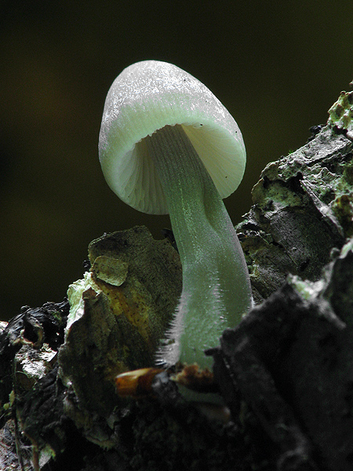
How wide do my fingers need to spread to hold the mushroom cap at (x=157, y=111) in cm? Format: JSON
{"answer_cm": 2.0}
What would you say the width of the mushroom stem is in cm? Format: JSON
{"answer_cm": 0.8}
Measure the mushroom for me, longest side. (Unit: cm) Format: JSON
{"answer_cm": 4.2}
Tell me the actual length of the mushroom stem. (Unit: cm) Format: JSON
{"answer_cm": 3.3}
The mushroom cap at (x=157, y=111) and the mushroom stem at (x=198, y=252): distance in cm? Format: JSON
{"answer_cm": 2.0}
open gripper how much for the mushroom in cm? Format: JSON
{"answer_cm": 1.6}
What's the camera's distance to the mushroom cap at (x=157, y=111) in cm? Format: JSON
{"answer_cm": 6.1}
